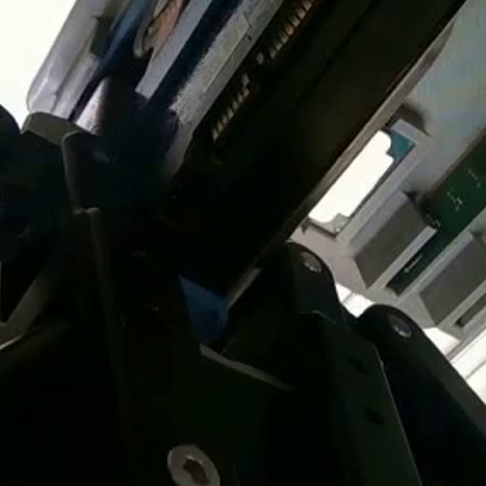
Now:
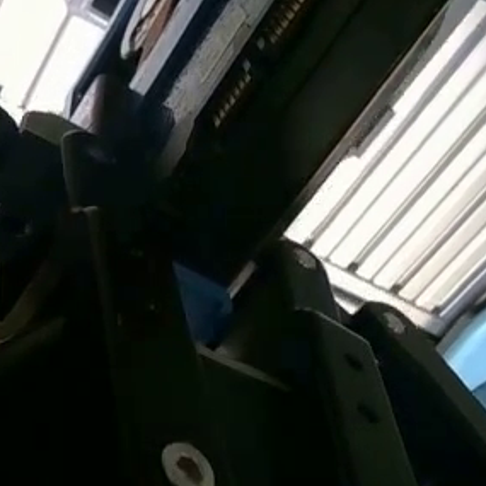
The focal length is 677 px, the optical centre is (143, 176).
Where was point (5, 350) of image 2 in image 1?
on the gripper
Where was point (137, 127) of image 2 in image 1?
moved
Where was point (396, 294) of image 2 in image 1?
out of view
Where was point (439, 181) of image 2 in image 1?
out of view
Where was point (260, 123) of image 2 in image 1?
moved
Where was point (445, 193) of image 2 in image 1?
out of view
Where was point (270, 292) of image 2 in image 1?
on the gripper
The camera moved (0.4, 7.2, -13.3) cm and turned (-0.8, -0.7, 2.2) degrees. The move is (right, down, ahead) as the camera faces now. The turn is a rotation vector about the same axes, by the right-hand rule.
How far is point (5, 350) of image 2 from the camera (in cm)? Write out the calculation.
In image 1: it moves with the camera, so can't triangulate
Depth by eye ≈ 7.8 cm
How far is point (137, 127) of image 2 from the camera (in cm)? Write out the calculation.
In image 1: it moved, so can't triangulate
Depth by eye ≈ 13.8 cm
